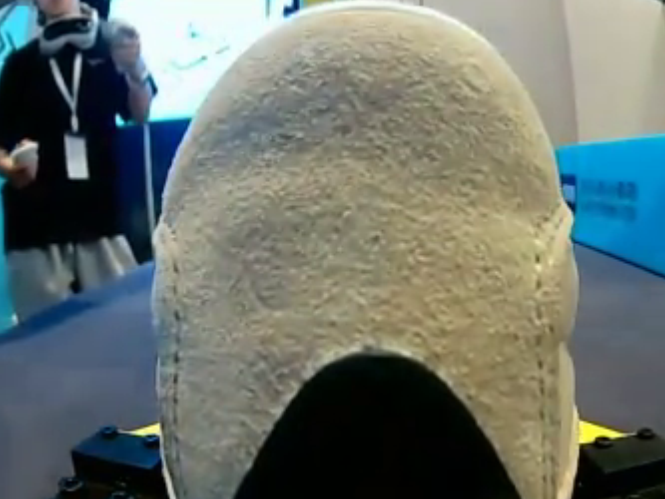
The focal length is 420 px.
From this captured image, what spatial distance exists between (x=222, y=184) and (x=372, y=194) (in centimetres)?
2.5

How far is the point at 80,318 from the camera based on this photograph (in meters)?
0.348

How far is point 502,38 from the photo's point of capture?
1619 millimetres

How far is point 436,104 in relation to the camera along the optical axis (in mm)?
62

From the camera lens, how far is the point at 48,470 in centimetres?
13.1

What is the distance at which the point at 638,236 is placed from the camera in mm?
365

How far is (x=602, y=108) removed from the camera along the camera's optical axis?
153.6 cm

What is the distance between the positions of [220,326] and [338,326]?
0.019m

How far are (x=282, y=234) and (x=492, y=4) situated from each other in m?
2.040

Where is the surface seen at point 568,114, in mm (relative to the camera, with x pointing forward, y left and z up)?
(1568, -1017, 604)

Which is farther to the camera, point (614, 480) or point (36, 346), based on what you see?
point (36, 346)

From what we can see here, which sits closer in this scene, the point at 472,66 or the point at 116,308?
the point at 472,66

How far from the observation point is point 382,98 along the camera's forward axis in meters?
0.063

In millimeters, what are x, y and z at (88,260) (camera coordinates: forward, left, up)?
(976, 644, -25)

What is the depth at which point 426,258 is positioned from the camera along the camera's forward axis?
0.061 m

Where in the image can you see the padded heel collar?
[360, 244]

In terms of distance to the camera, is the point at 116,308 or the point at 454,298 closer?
the point at 454,298

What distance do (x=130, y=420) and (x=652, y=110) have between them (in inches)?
91.60
